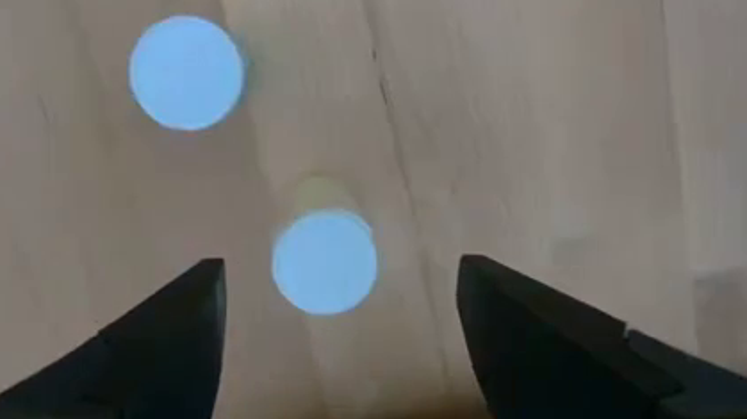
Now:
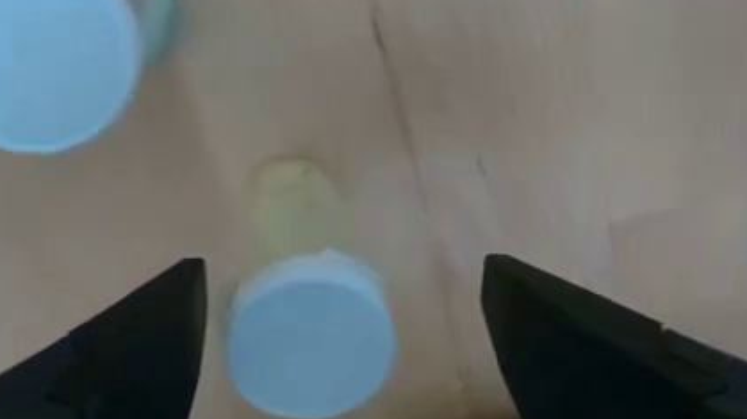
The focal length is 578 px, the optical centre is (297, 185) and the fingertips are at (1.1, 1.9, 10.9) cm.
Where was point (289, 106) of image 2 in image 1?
[321, 137]
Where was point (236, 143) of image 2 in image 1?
[282, 161]
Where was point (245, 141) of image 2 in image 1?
[289, 159]
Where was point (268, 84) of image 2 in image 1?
[308, 121]
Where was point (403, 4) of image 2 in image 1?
[402, 75]
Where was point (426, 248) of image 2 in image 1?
[414, 247]
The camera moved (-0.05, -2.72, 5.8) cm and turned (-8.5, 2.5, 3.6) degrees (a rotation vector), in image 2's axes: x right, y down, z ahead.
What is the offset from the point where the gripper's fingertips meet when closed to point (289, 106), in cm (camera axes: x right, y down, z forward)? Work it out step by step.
Same point in image 1: (321, 137)
Lens distortion: small
With the camera's turn undone = (321, 137) rotated by (8.5, -2.5, -3.6) degrees = (290, 48)
Parallax in y = 48 − 106 = -58 px
Pixels from centre = 48 − 185 = -137 px
Depth = (focal length × move down − pixels from centre × move ahead) ÷ parallax = (578 × (-2.72) − (-137) × 5.8) ÷ (-58) = (-1572.16 − (-794.6)) ÷ (-58) = -777.56 ÷ (-58) = 13.4 cm
Right of the camera = (x − centre x) × depth ÷ focal length = (289 − 297) × 13.4 ÷ 578 = -0.2 cm
Down from the camera = (y − centre y) × depth ÷ focal length = (106 − 185) × 13.4 ÷ 578 = -1.8 cm
Offset = (right, down, depth) − fingertips = (-0.2, -1.8, 13.4) − (1.1, 1.9, 10.9) = (-1.3, -3.7, 2.5) cm
Would the fingertips close on that exact spot? no
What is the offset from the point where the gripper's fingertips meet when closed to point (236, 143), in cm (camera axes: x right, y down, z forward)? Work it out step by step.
Same point in image 1: (282, 161)
Lens distortion: small
With the camera's turn undone = (282, 161) rotated by (8.5, -2.5, -3.6) degrees = (252, 76)
Parallax in y = 76 − 143 = -67 px
Pixels from centre = 76 − 185 = -109 px
Depth = (focal length × move down − pixels from centre × move ahead) ÷ parallax = (578 × (-2.72) − (-109) × 5.8) ÷ (-67) = (-1572.16 − (-632.2)) ÷ (-67) = -939.96 ÷ (-67) = 14.0 cm
Right of the camera = (x − centre x) × depth ÷ focal length = (236 − 297) × 14.0 ÷ 578 = -1.5 cm
Down from the camera = (y − centre y) × depth ÷ focal length = (143 − 185) × 14.0 ÷ 578 = -1.0 cm
Offset = (right, down, depth) − fingertips = (-1.5, -1.0, 14.0) − (1.1, 1.9, 10.9) = (-2.6, -2.9, 3.1) cm
Would the fingertips close on that exact spot? no
